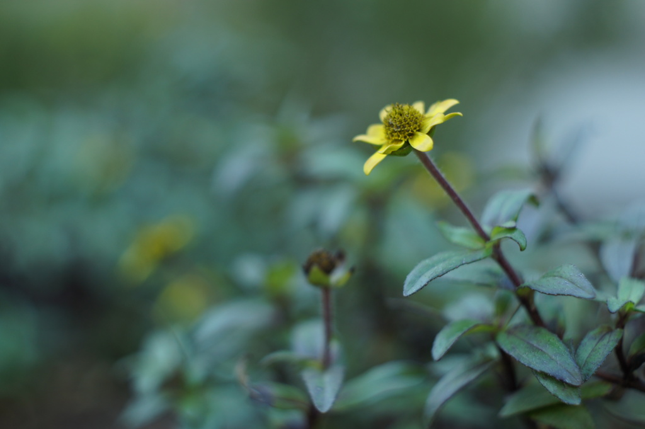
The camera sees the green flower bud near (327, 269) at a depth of 14.6 cm.
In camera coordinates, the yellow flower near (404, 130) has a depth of 13.4 cm.
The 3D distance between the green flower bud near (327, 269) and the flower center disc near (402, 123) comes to 3.3 cm.
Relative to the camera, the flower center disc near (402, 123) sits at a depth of 13.5 cm.
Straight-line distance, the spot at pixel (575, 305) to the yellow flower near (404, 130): 6.0 cm.
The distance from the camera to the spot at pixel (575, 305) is 16.1 cm.
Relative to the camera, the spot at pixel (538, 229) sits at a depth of 17.1 cm.
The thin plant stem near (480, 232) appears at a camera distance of 13.4 cm.
